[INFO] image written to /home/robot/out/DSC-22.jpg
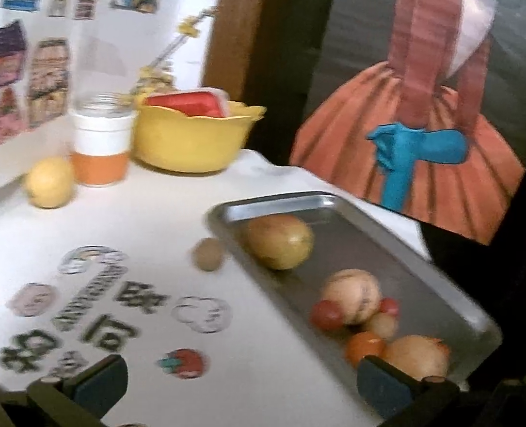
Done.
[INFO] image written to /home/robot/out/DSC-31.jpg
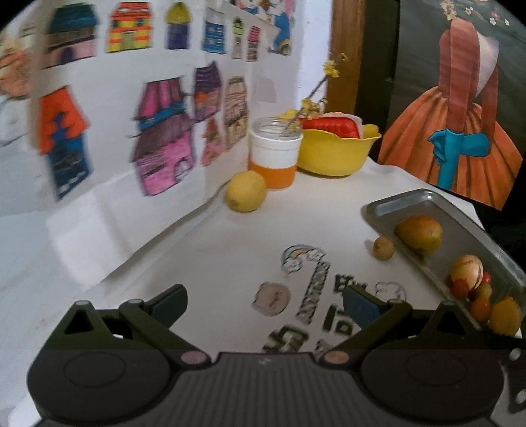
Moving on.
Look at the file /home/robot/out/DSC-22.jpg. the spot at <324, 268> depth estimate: 0.358 m.
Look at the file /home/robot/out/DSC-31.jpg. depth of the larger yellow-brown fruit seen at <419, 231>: 0.264 m.
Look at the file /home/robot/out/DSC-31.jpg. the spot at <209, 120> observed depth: 0.252 m.
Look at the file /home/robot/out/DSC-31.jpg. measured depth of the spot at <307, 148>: 0.407 m.
